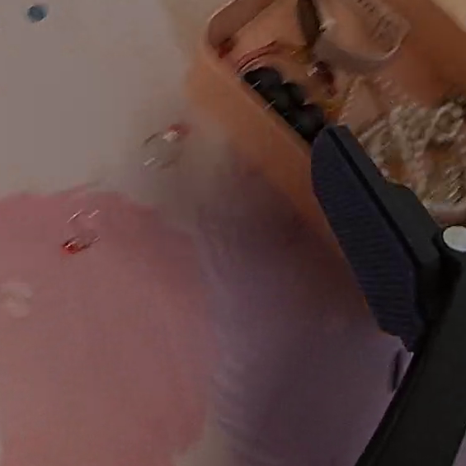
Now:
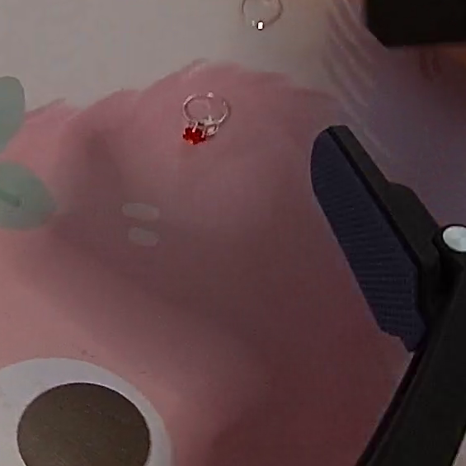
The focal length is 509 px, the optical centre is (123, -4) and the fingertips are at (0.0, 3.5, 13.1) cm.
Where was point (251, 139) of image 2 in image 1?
[117, 261]
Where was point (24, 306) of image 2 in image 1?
out of view
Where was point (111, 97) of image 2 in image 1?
[17, 195]
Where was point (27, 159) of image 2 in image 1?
out of view
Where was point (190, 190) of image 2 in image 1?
[58, 286]
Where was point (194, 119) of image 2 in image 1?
[75, 233]
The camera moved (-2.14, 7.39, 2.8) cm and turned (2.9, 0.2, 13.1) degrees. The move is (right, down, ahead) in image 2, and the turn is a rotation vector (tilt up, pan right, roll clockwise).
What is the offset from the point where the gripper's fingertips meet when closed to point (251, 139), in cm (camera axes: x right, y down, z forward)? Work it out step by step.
Match in image 1: (117, 261)
Lens distortion: too large to triangulate
Estimated depth ~ 17.0 cm
Right of the camera ~ 4.5 cm
Down from the camera ~ 5.0 cm
From the fingertips = (right, down, depth) - fingertips = (4.5, 5.0, 17.0) - (0.0, 3.5, 13.1) = (4.5, 1.5, 3.9) cm
Would closing now pinch that exact spot? no
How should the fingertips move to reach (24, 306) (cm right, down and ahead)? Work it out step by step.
Match in image 1: out of view, so can't triangulate
Estimated depth ~ 13.9 cm
Right of the camera ~ -3.2 cm
Down from the camera ~ 9.9 cm
From the fingertips = (right, down, depth) - fingertips = (-3.2, 9.9, 13.9) - (0.0, 3.5, 13.1) = (-3.2, 6.4, 0.8) cm
Would closing now pinch that exact spot? no
